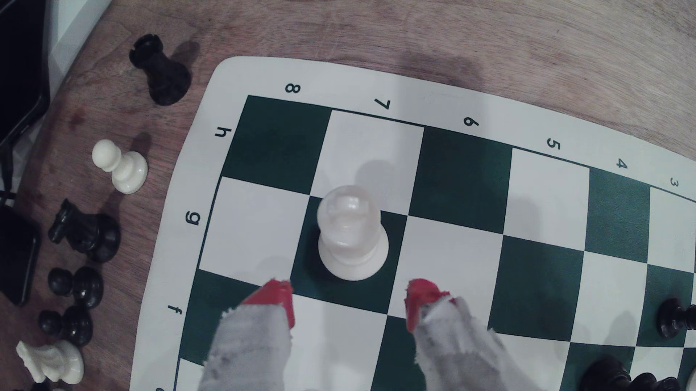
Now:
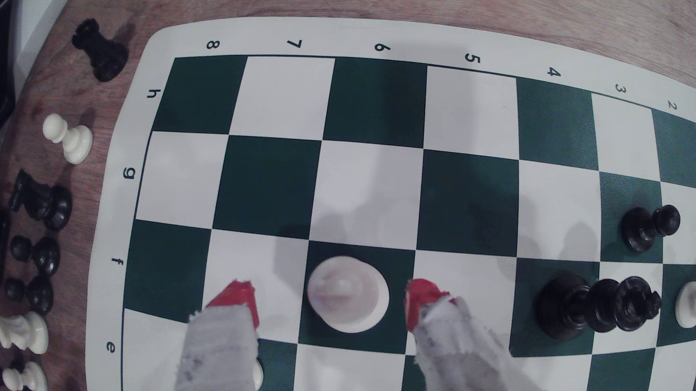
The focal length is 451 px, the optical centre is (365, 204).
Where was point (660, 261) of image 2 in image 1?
[682, 345]
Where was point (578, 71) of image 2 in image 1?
[642, 164]
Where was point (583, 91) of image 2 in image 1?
[644, 184]
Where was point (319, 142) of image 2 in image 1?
[404, 217]
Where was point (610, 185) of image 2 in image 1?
[654, 276]
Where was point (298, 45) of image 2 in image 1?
[386, 105]
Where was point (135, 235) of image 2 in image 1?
[197, 286]
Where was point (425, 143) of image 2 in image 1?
[505, 229]
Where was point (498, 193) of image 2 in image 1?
[563, 282]
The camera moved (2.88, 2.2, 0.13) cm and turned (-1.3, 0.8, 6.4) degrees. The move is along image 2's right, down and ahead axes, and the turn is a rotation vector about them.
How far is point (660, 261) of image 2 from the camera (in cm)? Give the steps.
In image 1: (682, 345)
Lens distortion: too large to triangulate
Depth by eye ≈ 14.8 cm
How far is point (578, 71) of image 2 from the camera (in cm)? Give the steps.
In image 1: (642, 164)
Lens distortion: too large to triangulate
Depth by eye ≈ 16.9 cm
